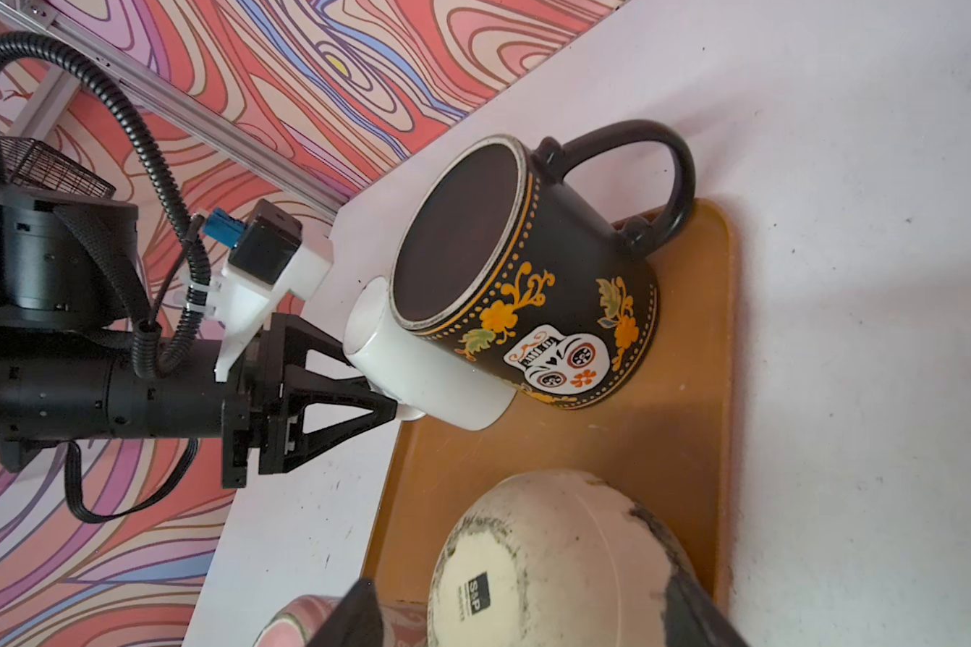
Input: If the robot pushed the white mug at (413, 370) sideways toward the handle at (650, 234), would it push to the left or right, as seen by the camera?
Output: right
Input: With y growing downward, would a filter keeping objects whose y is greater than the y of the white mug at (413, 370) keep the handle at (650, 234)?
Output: no
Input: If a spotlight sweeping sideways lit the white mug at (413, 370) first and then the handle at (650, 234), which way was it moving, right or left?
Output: right
